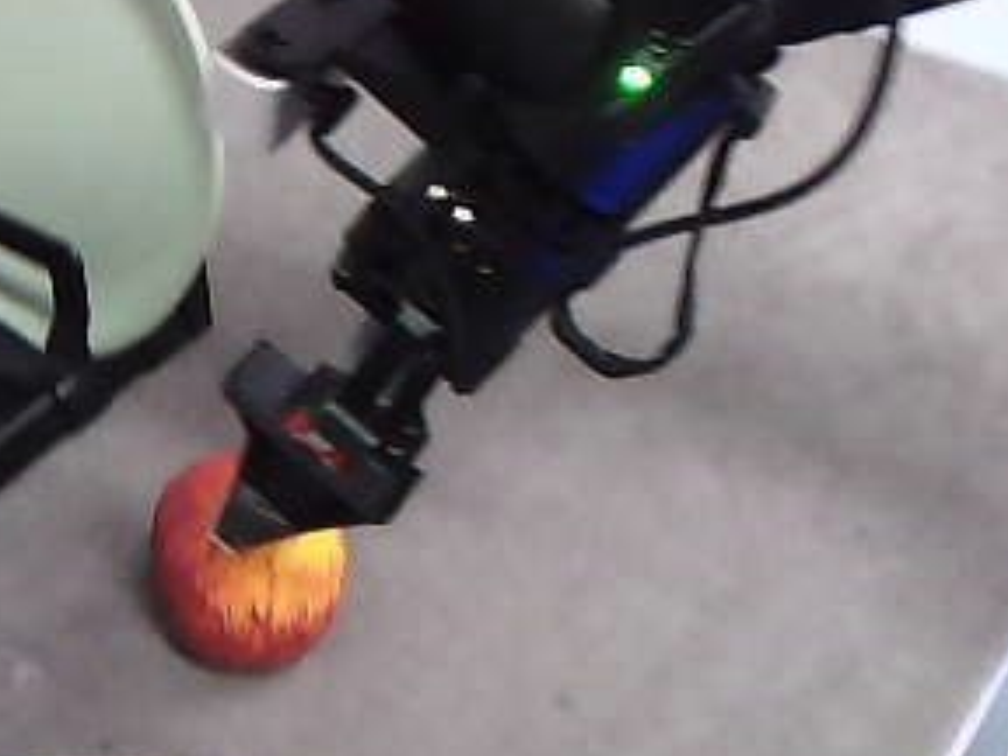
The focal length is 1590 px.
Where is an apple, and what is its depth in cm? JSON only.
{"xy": [243, 610], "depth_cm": 55.3}
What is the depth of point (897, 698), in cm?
59.7
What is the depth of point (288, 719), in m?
0.580
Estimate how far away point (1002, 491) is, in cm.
67.3
